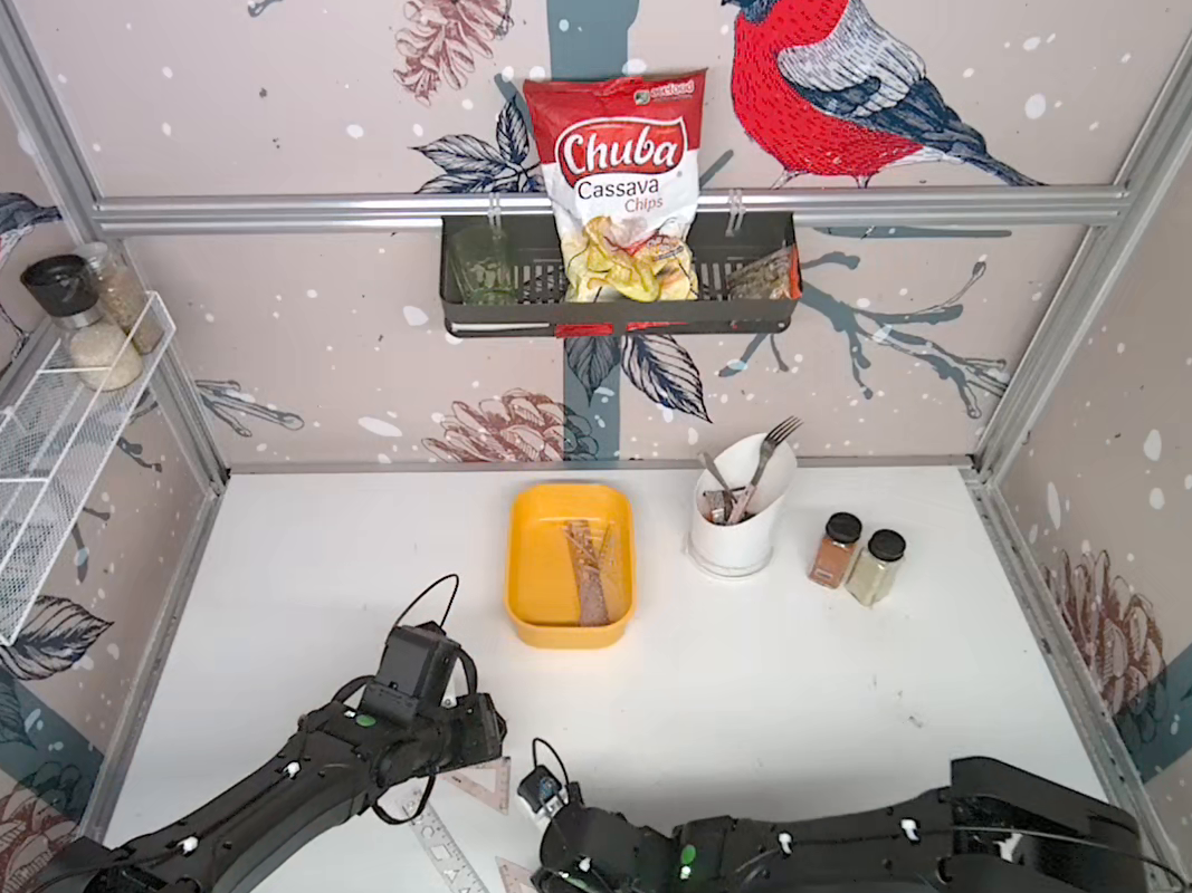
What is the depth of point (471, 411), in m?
1.22
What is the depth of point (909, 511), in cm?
118.9
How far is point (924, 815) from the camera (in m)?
0.50
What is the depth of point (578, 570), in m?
1.09
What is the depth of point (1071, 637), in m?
1.08
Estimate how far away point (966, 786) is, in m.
0.48
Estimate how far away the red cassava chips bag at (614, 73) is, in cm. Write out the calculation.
Endpoints: (522, 79), (706, 67)
Real span: about 18.4 cm
Apparent span = sqrt((706 - 522)^2 + (79 - 67)^2) = 184 px
Focal length: about 810 px
Distance from the camera = focal length * real span / apparent span = 810 * 18.4 / 184 = 81.0 cm
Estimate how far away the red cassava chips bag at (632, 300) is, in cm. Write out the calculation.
Endpoints: (570, 303), (695, 298)
Real span: about 13.9 cm
Apparent span = sqrt((695 - 570)^2 + (303 - 298)^2) = 125 px
Distance from the camera = focal length * real span / apparent span = 810 * 13.9 / 125 = 90.1 cm
